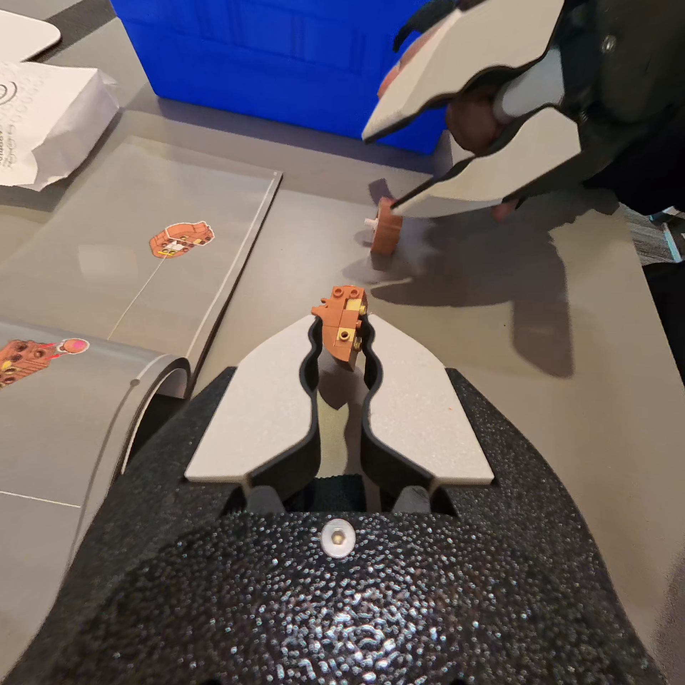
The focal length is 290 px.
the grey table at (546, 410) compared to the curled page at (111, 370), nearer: The curled page
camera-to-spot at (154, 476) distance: 6.2 cm
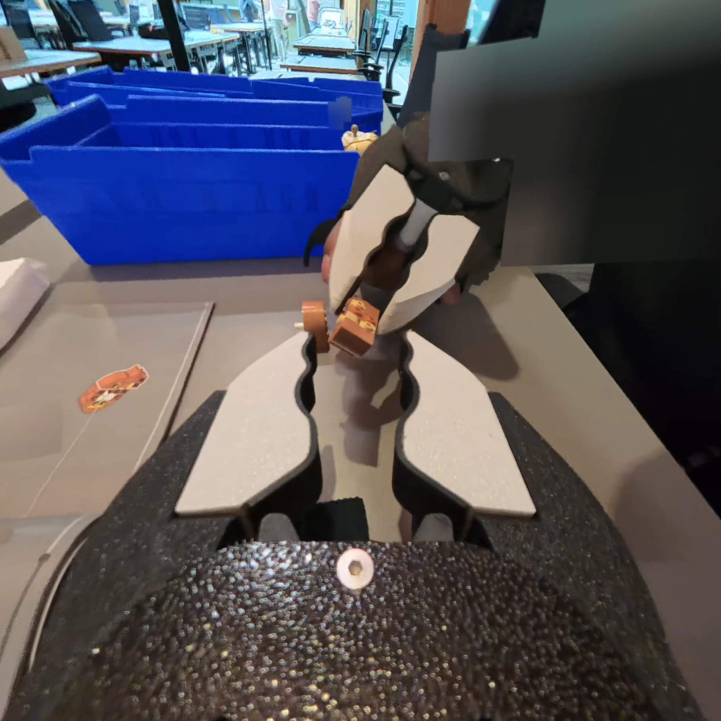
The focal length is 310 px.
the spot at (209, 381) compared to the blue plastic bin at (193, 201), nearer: The spot at (209, 381)
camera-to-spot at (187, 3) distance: 446.0 cm
